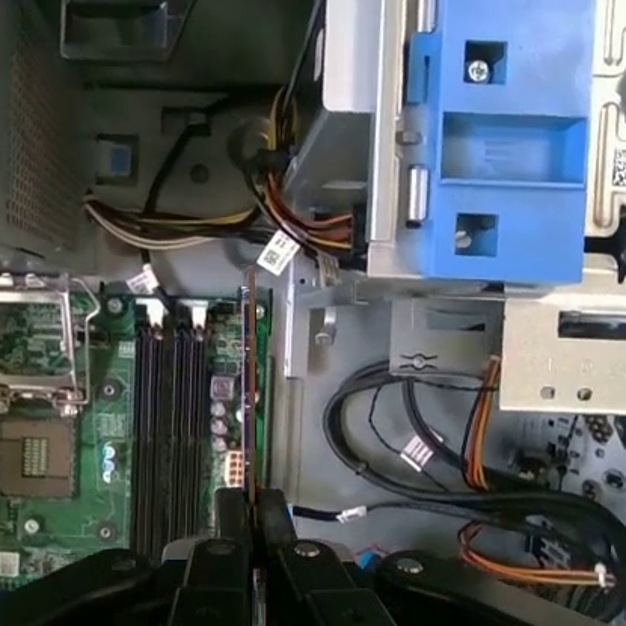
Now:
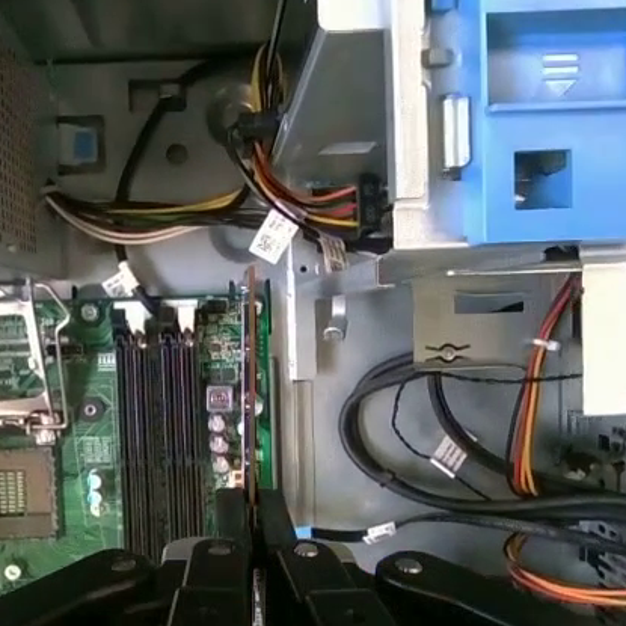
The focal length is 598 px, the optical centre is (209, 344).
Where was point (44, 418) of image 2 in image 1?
[69, 394]
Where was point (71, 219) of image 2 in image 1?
[105, 224]
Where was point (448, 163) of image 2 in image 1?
[411, 216]
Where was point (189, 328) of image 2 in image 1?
[200, 325]
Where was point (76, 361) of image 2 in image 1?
[99, 347]
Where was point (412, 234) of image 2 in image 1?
[382, 266]
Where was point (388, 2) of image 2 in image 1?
[375, 93]
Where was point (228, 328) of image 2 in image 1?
[234, 327]
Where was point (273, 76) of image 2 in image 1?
[288, 115]
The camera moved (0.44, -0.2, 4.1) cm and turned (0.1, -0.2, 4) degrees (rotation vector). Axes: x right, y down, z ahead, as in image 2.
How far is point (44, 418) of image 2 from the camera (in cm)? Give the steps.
Same point in image 1: (69, 394)
Lens distortion: small
Without the rotation = (69, 394) rotated by (-0.1, 0.2, -4) degrees = (75, 405)
Parallax in x = 75 − 44 = 31 px
Pixels from centre = 75 − 209 = -134 px
Depth = (focal length × move right − pixels from centre × move ahead) / parallax = (598 × 0.44 − (-134) × 4.1) / 31 = (263.12 − (-549.4)) / 31 = 812.52 / 31 = 26.2 cm
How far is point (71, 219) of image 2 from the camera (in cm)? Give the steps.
Same point in image 1: (105, 224)
Lens distortion: small
Without the rotation = (105, 224) rotated by (-0.1, 0.2, -4) degrees = (99, 233)
Parallax in x = 99 − 71 = 28 px
Pixels from centre = 99 − 209 = -110 px
Depth = (focal length × move right − pixels from centre × move ahead) / parallax = (598 × 0.44 − (-110) × 4.1) / 28 = (263.12 − (-451)) / 28 = 714.12 / 28 = 25.5 cm
